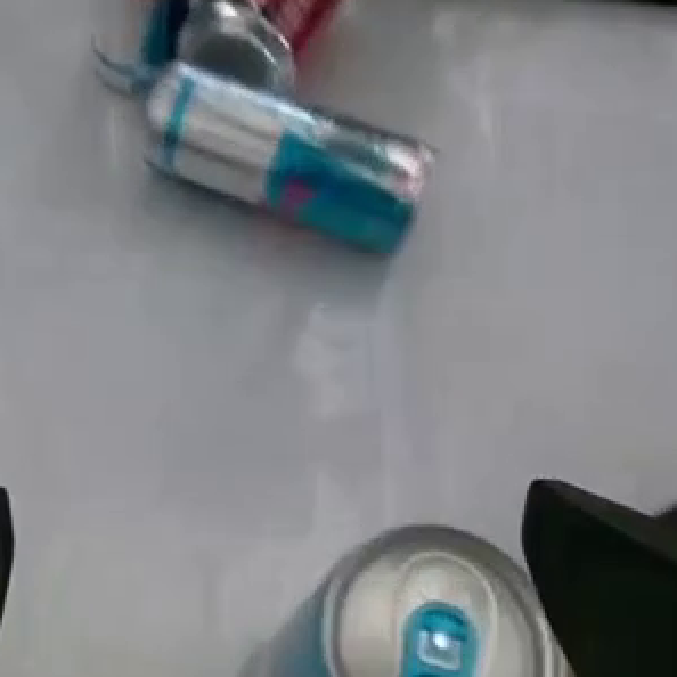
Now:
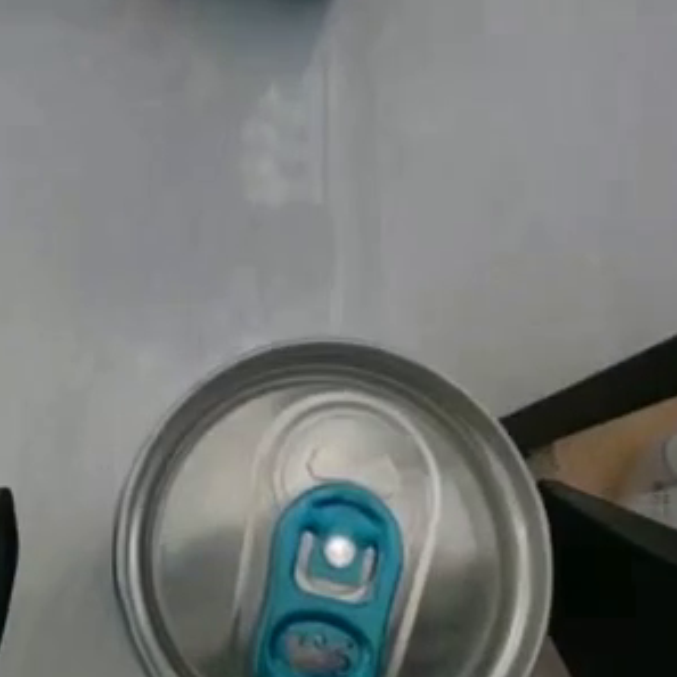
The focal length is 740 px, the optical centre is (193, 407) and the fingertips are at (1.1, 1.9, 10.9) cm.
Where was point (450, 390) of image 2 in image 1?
[493, 549]
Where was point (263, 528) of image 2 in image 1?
[399, 628]
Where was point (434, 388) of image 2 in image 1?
[484, 548]
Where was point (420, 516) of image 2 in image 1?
[484, 620]
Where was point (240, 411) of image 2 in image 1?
[377, 564]
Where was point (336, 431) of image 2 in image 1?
[432, 574]
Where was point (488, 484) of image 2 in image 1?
[521, 601]
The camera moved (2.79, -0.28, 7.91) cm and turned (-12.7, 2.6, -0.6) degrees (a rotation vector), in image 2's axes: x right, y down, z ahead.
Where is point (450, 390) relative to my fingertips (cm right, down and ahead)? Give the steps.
Same point in image 1: (493, 549)
Lens distortion: small
Without the rotation = (493, 549) rotated by (12.7, -2.6, 0.6) degrees = (449, 385)
Parallax in y = 385 − 390 = -5 px, too small to triangulate
Estimated depth ≈ 9.2 cm
Right of the camera = (x − centre x) × depth / focal length = (450 − 193) × 9.2 / 740 = 3.2 cm
Down from the camera = (y − centre y) × depth / focal length = (390 − 407) × 9.2 / 740 = -0.2 cm
Offset = (right, down, depth) − fingertips = (3.2, -0.2, 9.2) − (1.1, 1.9, 10.9) = (2.1, -2.1, -1.7) cm
Is that point where the fingertips would close? no
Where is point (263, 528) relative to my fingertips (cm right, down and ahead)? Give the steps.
Same point in image 1: (399, 628)
Lens distortion: small
Without the rotation = (399, 628) rotated by (12.7, -2.6, 0.6) degrees = (354, 458)
Parallax in x = 354 − 263 = 91 px
Pixels from centre = 354 − 193 = 161 px
Depth = (focal length × move right − pixels from centre × move ahead) / parallax = (740 × 2.79 − 161 × 7.91) / 91 = (2064.6 − 1273.51) / 91 = 791.09 / 91 = 8.7 cm
Right of the camera = (x − centre x) × depth / focal length = (263 − 193) × 8.7 / 740 = 0.8 cm
Down from the camera = (y − centre y) × depth / focal length = (528 − 407) × 8.7 / 740 = 1.4 cm
Offset = (right, down, depth) − fingertips = (0.8, 1.4, 8.7) − (1.1, 1.9, 10.9) = (-0.3, -0.5, -2.2) cm
Is that point where the fingertips would close? maybe
